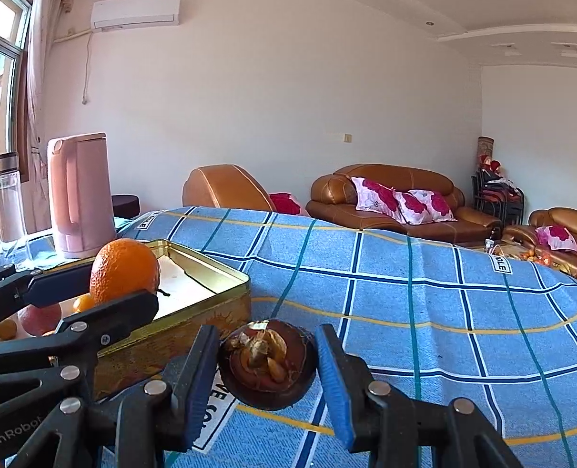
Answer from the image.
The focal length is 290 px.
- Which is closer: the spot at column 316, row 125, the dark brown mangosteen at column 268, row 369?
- Pretty sure it's the dark brown mangosteen at column 268, row 369.
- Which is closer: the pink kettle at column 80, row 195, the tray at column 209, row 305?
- Pretty sure it's the tray.
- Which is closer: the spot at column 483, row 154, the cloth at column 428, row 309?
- Pretty sure it's the cloth at column 428, row 309.
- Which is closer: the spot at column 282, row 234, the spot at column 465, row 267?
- Pretty sure it's the spot at column 465, row 267.
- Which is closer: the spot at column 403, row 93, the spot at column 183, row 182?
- Pretty sure it's the spot at column 183, row 182.
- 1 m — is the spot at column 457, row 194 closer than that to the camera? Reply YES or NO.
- NO.
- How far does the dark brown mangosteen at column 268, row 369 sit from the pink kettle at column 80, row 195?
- About 0.49 m, straight-line.
